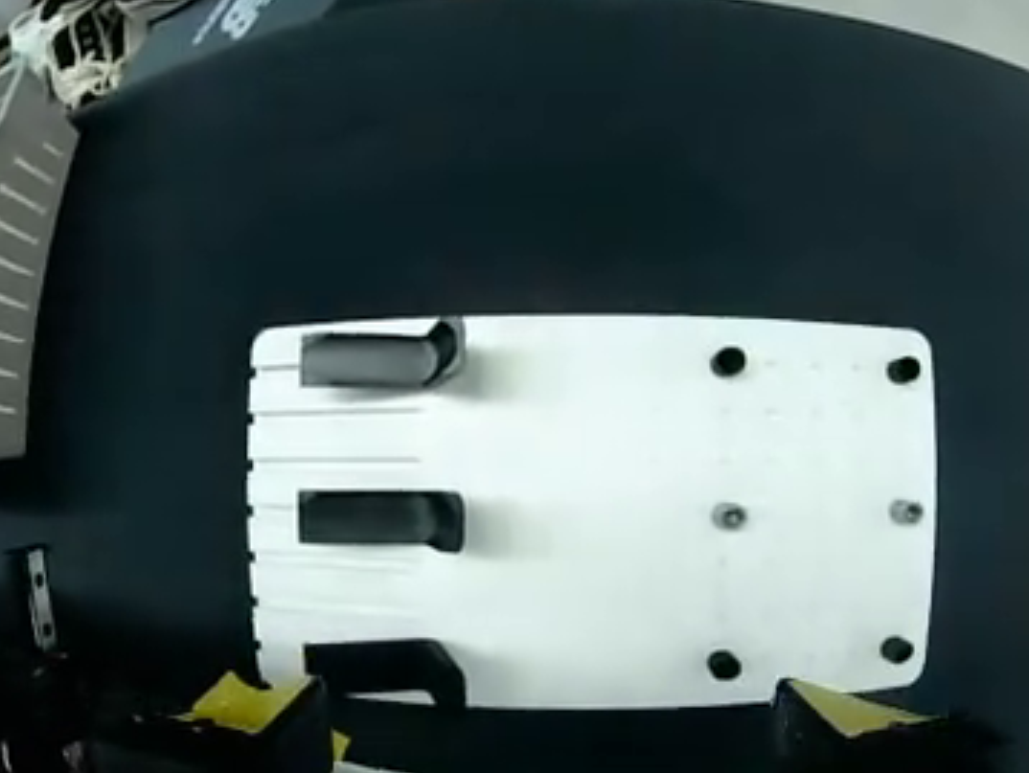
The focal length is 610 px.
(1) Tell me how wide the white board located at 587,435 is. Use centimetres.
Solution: My estimate is 15.7 centimetres.
